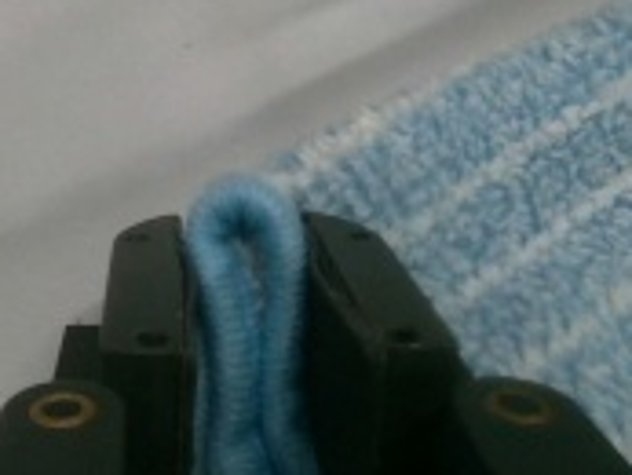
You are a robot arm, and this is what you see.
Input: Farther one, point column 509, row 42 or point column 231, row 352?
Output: Point column 509, row 42 is deeper.
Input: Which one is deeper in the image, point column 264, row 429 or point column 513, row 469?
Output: The farther one is point column 264, row 429.
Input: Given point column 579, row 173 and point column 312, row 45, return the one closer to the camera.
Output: point column 579, row 173
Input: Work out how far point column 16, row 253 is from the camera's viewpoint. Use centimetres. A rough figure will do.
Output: Maybe 11 cm.
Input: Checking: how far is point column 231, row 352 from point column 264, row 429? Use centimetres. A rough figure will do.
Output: Around 1 cm, point to point.
